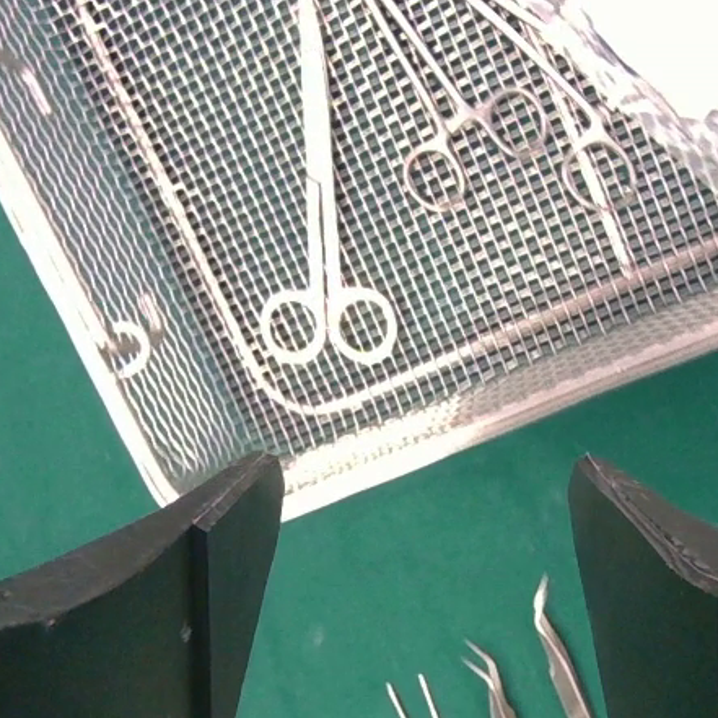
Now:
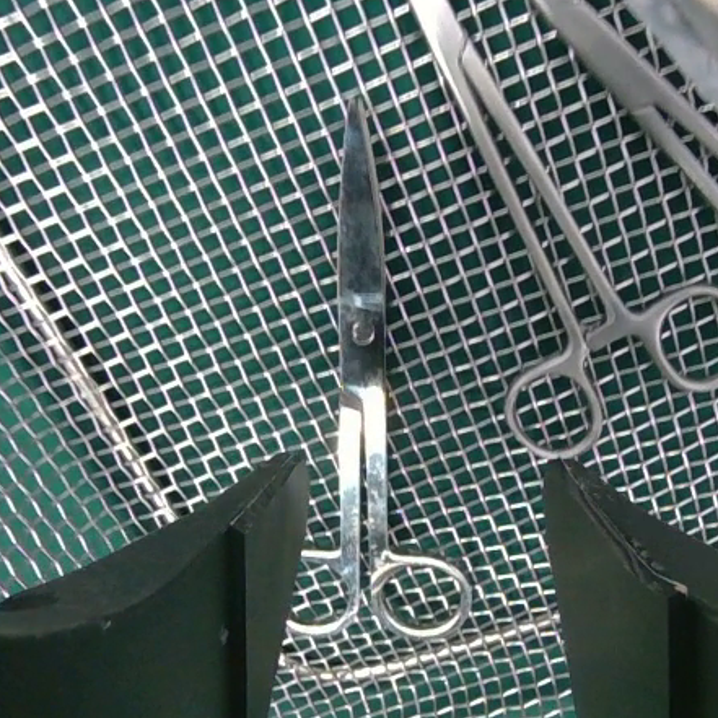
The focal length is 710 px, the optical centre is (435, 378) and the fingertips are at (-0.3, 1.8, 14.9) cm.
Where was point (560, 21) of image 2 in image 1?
out of view
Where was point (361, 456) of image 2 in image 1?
[320, 220]
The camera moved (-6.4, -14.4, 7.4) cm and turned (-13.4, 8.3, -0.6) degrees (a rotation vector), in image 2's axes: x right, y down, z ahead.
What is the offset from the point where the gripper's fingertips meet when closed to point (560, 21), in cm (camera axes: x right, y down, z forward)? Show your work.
In image 1: out of view, so can't triangulate
Depth by eye ≈ 13.2 cm
Right of the camera = (x − centre x) × depth / focal length = (560 − 435) × 13.2 / 710 = 2.3 cm
Down from the camera = (y − centre y) × depth / focal length = (21 − 378) × 13.2 / 710 = -6.6 cm
Offset = (right, down, depth) − fingertips = (2.3, -6.6, 13.2) − (-0.3, 1.8, 14.9) = (2.6, -8.4, -1.7) cm
If I closed now, would that point be between the fingertips? no
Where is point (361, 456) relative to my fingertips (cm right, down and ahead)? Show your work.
In image 1: (320, 220)
Lens distortion: small
Without the rotation = (320, 220) rotated by (13.4, -8.3, 0.6) degrees = (198, 20)
Parallax in y = 20 − 456 = -436 px
Pixels from centre = 20 − 378 = -358 px
Depth = (focal length × move down − pixels from centre × move ahead) / parallax = (710 × (-14.4) − (-358) × 7.4) / (-436) = (-10224 − (-2649.2)) / (-436) = -7574.8 / (-436) = 17.4 cm
Right of the camera = (x − centre x) × depth / focal length = (361 − 435) × 17.4 / 710 = -1.8 cm
Down from the camera = (y − centre y) × depth / focal length = (456 − 378) × 17.4 / 710 = 1.9 cm
Offset = (right, down, depth) − fingertips = (-1.8, 1.9, 17.4) − (-0.3, 1.8, 14.9) = (-1.5, 0.1, 2.5) cm
If I closed now, would that point be between the fingertips? no
